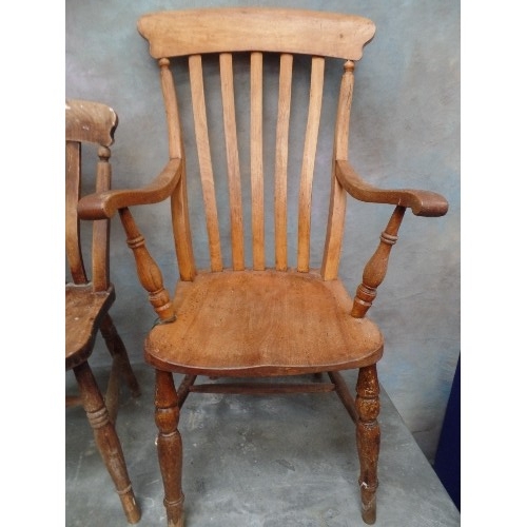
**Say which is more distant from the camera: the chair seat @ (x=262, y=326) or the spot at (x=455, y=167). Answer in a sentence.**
Of the pair the chair seat @ (x=262, y=326) and the spot at (x=455, y=167), the one farther out is the spot at (x=455, y=167).

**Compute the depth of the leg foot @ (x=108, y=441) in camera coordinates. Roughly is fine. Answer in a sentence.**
The distance between the lens and the leg foot @ (x=108, y=441) is 1.2 meters.

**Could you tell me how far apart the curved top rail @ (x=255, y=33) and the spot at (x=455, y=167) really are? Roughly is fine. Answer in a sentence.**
distance from the curved top rail @ (x=255, y=33) to the spot at (x=455, y=167) is roughly 0.7 meters

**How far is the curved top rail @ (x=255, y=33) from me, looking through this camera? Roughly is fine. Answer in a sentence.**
As far as I can tell, the curved top rail @ (x=255, y=33) is 1.3 meters from the camera.

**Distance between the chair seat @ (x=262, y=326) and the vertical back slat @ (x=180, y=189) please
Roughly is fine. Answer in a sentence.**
From the chair seat @ (x=262, y=326) to the vertical back slat @ (x=180, y=189) it is 0.4 meters.

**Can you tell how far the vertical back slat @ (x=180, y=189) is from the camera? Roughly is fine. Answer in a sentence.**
The photo places the vertical back slat @ (x=180, y=189) at a depth of 1.3 meters.

